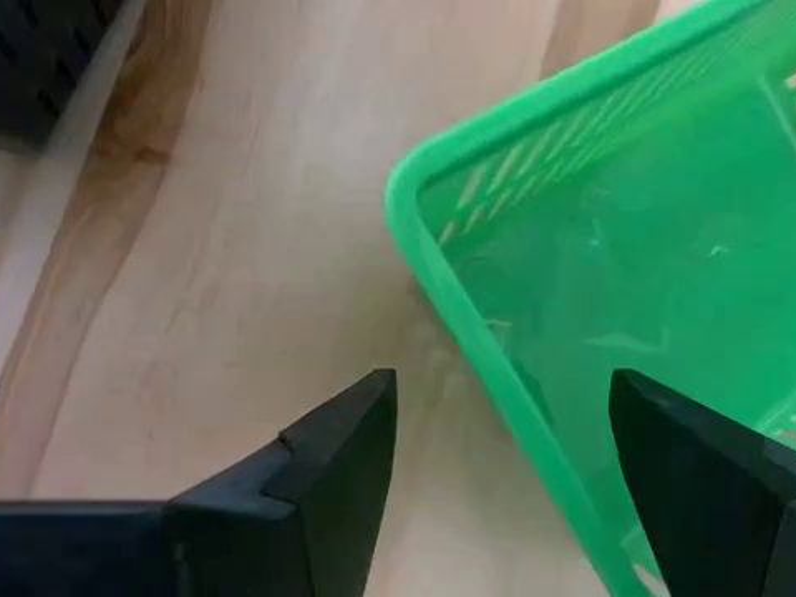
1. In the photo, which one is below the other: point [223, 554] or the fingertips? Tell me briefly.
In the photo, point [223, 554] is below the fingertips.
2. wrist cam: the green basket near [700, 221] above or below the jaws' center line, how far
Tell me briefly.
It's 0.8 inches up.
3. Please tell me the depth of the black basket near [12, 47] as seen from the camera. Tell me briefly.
It's roughly 4.2 inches from the lens.
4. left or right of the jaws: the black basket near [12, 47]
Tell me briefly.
Going by the photo, left.
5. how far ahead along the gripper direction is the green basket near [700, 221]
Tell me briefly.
About 2.9 inches.
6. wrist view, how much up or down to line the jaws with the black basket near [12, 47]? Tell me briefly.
It's 2.6 inches up.
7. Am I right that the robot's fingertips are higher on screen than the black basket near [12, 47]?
No.
